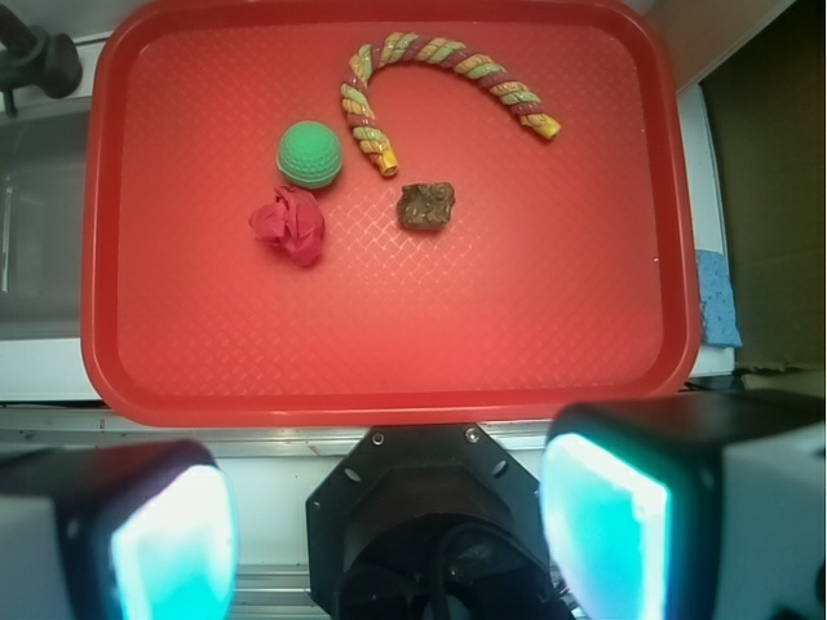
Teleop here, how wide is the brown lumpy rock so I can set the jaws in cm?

Looks like 3.5 centimetres.

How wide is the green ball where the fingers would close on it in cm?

My estimate is 3.8 centimetres.

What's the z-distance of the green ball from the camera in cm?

Its depth is about 25.0 centimetres.

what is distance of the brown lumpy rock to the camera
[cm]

Around 26.1 centimetres.

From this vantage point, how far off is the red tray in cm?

I'd estimate 27.6 centimetres.

